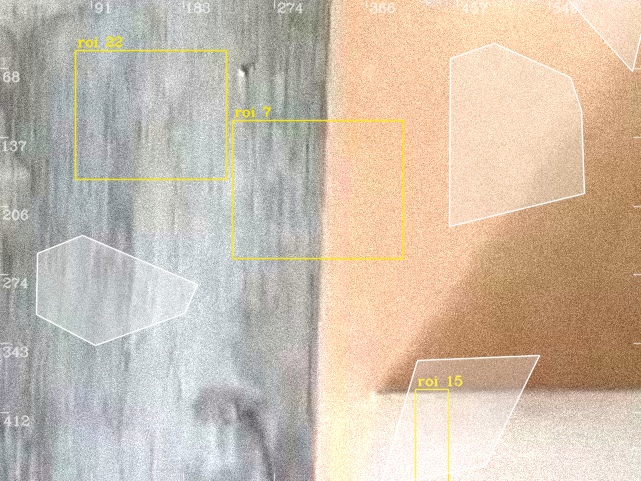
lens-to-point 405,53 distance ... 0.296 m
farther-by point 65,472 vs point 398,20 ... 0.078 m
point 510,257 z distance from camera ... 0.296 m
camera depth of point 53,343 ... 0.372 m
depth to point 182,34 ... 0.367 m
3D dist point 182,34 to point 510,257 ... 0.117 m
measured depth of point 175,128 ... 0.368 m
